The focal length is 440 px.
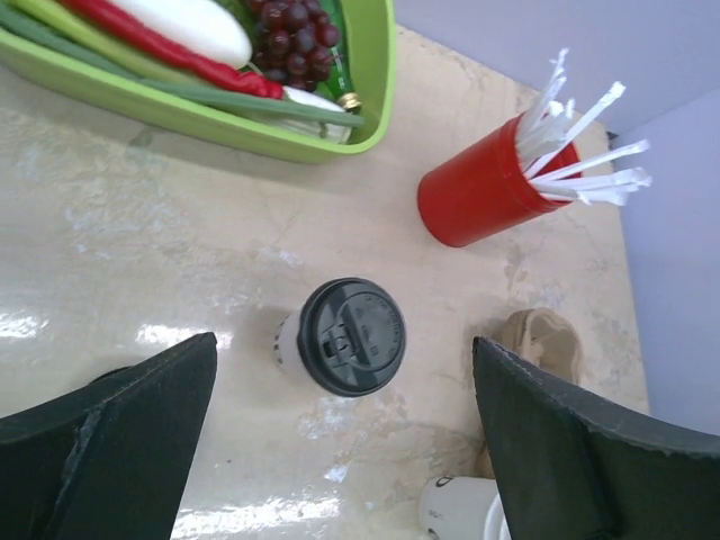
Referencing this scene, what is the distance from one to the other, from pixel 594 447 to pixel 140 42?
1.327 ft

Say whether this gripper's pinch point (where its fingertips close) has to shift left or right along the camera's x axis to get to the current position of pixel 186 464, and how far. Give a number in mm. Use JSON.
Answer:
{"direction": "left", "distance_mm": 43}

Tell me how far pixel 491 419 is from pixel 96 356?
32.6 cm

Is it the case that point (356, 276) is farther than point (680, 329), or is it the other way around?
point (680, 329)

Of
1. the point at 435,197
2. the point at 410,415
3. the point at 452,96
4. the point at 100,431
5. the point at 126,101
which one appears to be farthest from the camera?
the point at 452,96

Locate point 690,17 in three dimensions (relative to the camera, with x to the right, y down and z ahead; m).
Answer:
(0.447, -0.354, 0.601)

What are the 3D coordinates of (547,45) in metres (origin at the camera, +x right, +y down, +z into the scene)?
(0.269, -0.341, 0.649)

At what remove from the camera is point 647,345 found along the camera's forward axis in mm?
759

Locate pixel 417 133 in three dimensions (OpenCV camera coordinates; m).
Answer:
(0.066, -0.183, 0.570)

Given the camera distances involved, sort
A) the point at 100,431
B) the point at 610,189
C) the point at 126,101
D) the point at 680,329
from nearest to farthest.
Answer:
the point at 100,431 → the point at 126,101 → the point at 610,189 → the point at 680,329

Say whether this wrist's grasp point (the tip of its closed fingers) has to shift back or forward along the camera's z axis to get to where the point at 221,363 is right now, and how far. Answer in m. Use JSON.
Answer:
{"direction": "forward", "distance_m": 0.236}

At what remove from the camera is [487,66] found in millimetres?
680

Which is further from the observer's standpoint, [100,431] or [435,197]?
[435,197]

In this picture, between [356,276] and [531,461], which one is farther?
[356,276]

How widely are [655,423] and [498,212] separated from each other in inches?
15.70

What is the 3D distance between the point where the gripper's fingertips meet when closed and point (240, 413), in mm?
275

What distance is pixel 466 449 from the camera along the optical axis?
0.50 metres

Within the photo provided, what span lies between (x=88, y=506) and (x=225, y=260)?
0.34 metres

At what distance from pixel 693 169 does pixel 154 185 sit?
83.4cm

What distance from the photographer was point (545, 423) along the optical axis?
9.1 centimetres

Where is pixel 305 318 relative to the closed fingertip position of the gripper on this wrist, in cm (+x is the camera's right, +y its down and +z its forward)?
(-3.6, 0.8, 16.6)

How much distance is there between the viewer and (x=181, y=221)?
39.4 centimetres

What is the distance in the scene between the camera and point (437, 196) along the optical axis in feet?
1.68

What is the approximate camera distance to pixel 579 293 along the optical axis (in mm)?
671

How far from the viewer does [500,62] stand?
2.230 feet

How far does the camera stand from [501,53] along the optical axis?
66.3cm

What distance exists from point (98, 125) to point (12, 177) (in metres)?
0.08
